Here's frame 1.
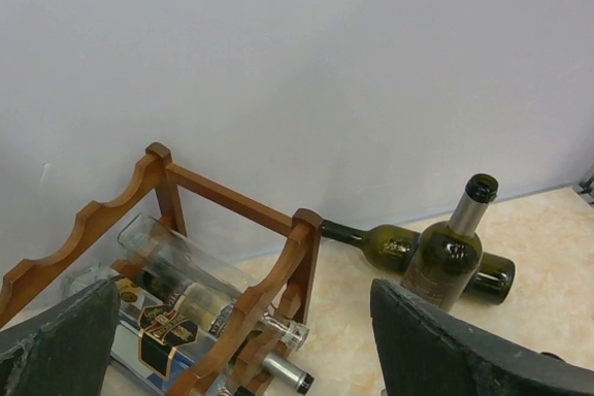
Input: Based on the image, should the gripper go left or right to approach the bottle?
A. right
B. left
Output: A. right
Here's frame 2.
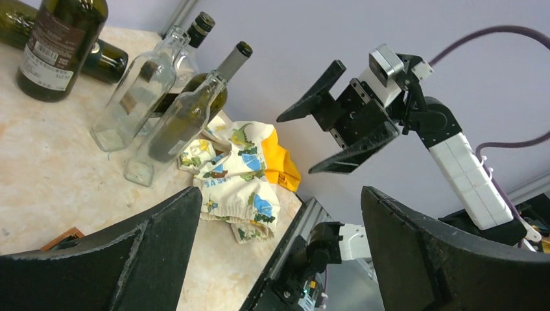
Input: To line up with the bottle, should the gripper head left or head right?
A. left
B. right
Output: A. left
